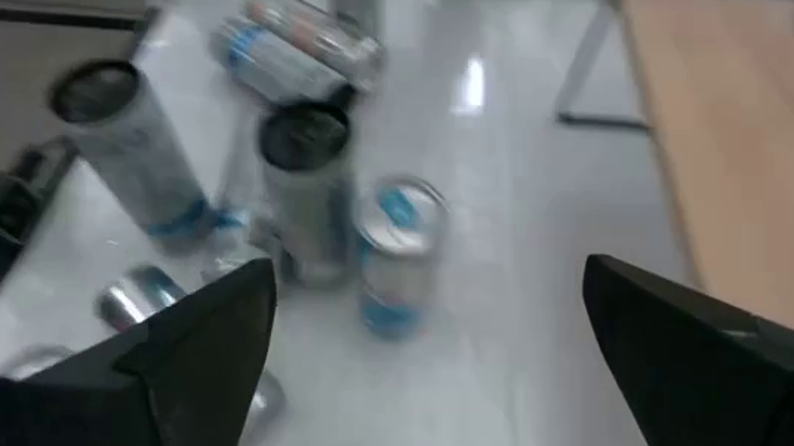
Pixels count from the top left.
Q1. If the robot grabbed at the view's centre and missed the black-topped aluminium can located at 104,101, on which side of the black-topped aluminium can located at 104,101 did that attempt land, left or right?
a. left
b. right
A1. b

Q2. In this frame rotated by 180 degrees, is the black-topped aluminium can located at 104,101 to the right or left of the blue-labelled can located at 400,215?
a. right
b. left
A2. a

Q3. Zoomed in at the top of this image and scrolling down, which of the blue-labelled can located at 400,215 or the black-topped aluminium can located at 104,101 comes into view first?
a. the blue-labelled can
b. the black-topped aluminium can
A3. b

